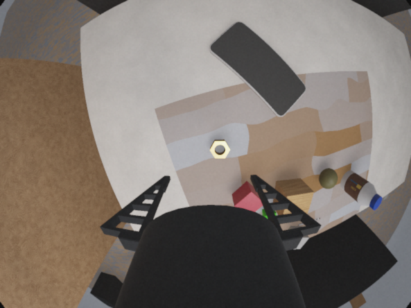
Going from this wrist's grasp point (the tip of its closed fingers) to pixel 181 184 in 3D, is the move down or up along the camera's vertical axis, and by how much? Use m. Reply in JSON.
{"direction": "down", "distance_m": 0.033}

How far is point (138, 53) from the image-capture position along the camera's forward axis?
0.657 feet

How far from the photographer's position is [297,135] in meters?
0.232

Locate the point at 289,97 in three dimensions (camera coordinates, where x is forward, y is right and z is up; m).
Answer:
(0.206, 0.128, 0.087)

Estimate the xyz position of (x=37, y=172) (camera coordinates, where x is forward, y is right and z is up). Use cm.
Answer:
(20.6, -37.8, -4.1)

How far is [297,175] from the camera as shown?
25.4 centimetres

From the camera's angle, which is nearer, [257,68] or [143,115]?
[257,68]

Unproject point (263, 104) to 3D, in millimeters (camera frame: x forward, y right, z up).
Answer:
(220, 87, 75)

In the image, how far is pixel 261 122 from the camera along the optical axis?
22.9 cm

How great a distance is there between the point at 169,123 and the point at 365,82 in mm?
415

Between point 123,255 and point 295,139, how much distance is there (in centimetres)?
227.7

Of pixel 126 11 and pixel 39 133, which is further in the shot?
pixel 39 133

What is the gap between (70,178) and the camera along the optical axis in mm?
310

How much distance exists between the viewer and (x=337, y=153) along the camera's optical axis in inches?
9.31

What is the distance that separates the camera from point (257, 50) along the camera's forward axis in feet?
0.613

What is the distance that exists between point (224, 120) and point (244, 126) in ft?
0.108

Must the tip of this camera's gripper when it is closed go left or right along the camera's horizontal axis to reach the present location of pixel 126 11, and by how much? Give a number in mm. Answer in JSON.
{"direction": "left", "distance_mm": 144}

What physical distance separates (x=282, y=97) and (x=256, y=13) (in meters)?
0.149

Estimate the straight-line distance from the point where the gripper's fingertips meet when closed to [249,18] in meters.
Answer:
0.247

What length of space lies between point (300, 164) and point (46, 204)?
54.6cm

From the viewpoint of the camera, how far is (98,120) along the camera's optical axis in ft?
0.775

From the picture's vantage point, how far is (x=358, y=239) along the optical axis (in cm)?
43.6

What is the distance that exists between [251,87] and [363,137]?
0.291 m

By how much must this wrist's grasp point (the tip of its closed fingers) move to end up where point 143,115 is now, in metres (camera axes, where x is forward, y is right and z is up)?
(0.103, -0.103, 0.081)
